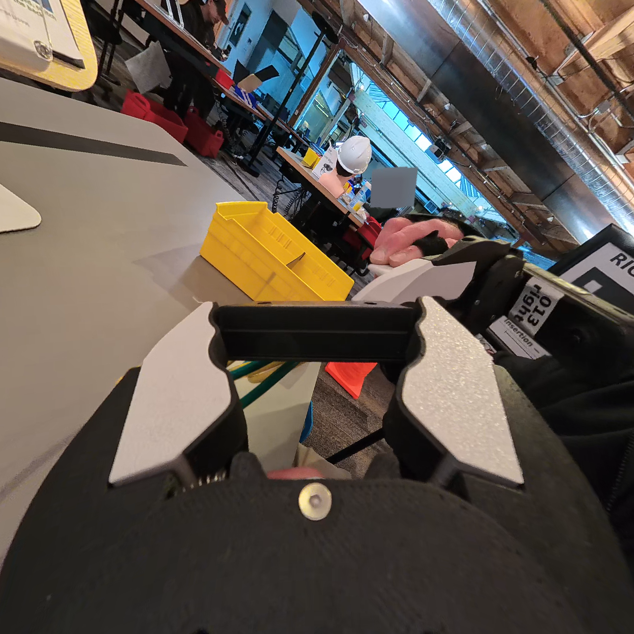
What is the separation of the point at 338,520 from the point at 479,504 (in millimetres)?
28

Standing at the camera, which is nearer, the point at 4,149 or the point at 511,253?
the point at 511,253

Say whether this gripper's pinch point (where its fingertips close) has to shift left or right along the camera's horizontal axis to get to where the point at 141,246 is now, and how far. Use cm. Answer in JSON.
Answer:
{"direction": "left", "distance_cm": 27.0}

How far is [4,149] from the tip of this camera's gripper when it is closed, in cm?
53.0

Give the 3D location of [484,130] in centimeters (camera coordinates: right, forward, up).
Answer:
(226.8, 359.2, 252.2)

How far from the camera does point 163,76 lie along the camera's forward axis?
2740 mm

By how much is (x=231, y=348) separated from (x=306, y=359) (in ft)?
0.113

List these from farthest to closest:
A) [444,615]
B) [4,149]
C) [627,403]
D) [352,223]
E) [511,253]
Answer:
[352,223] → [4,149] → [627,403] → [511,253] → [444,615]

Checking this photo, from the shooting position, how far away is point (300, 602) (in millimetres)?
38

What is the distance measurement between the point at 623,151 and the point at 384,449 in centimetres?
454.8

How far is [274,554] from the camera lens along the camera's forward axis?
4.3 cm

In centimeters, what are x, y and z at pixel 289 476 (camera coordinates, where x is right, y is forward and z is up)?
(-3.0, 28.9, -17.3)

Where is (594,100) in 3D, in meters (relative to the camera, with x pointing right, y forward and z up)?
(3.241, 3.106, 2.527)

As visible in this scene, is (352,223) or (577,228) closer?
(352,223)

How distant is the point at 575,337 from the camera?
17.6 centimetres

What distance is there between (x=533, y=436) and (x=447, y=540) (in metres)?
0.037

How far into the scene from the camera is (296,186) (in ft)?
15.776

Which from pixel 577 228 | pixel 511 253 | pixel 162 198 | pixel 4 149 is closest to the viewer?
pixel 511 253

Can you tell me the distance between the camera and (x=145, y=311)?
1.100 ft

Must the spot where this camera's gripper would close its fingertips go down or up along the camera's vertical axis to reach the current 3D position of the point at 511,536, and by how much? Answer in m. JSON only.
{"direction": "down", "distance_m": 0.050}

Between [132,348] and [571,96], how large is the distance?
16.754ft

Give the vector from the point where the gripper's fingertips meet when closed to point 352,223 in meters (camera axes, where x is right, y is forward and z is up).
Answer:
(0.256, 1.759, 0.662)

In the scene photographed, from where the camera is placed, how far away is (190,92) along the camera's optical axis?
8.986 ft

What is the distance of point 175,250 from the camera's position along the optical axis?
1.495 feet

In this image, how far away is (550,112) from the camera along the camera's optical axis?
296.7 cm

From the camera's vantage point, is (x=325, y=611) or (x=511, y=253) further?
(x=511, y=253)
